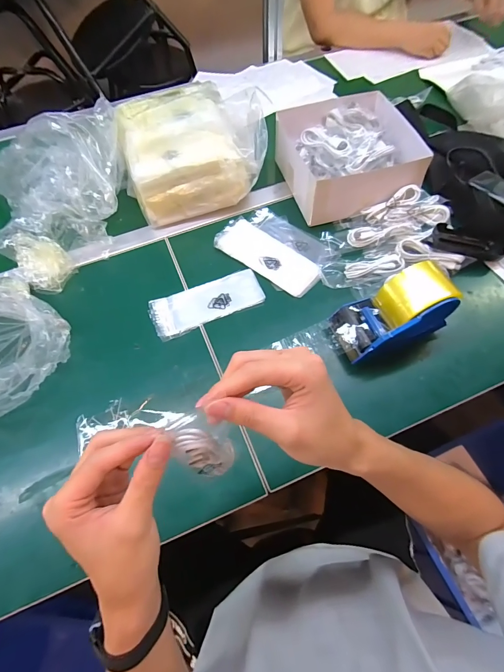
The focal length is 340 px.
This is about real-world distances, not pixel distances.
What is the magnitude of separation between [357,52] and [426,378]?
0.913 meters

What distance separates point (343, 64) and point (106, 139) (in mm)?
710

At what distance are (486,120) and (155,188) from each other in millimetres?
677

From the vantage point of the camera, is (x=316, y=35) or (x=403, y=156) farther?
(x=316, y=35)

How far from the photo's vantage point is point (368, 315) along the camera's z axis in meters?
0.440

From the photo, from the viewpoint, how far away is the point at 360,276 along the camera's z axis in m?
0.526

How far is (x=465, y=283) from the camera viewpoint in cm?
53.1

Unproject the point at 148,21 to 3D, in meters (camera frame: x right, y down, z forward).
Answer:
(-0.348, -1.062, 1.142)

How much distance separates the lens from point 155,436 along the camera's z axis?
225 millimetres

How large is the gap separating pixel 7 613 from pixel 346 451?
0.407 metres

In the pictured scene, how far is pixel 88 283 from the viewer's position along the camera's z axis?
56.3 cm

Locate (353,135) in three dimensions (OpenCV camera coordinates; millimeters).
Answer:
(178, -350, 590)

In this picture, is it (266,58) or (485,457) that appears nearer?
(266,58)

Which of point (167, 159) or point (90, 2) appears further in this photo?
point (90, 2)

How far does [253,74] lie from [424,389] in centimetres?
85.6

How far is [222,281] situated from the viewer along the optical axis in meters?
0.548

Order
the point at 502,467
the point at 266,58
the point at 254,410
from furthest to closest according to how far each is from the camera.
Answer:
the point at 502,467, the point at 266,58, the point at 254,410

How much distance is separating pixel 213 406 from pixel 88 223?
0.457 m

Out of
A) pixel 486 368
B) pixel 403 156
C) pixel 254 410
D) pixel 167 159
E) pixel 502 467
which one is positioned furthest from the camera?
pixel 502 467

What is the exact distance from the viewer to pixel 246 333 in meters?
0.508

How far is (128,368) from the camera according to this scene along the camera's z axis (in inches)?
19.24

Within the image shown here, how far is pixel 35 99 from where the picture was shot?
1276 mm

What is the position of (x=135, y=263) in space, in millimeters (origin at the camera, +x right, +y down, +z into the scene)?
(-200, -123, 578)
